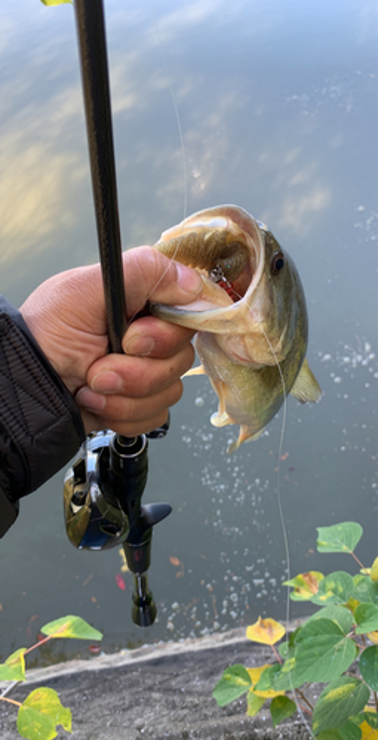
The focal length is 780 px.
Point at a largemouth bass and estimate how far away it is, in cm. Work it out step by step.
Location: (243, 315)
Edge pixels: (214, 209), (270, 419)
Size in pixels = √((270 − 214)² + (419 − 209)²) = 217 px
True size ≈ 12.0 cm
Distance = focal length × true size / size in pixels = 780 × 12.0 / 217 = 43.1 cm
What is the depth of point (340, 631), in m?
0.451
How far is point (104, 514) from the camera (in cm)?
47.6
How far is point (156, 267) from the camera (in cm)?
40.6
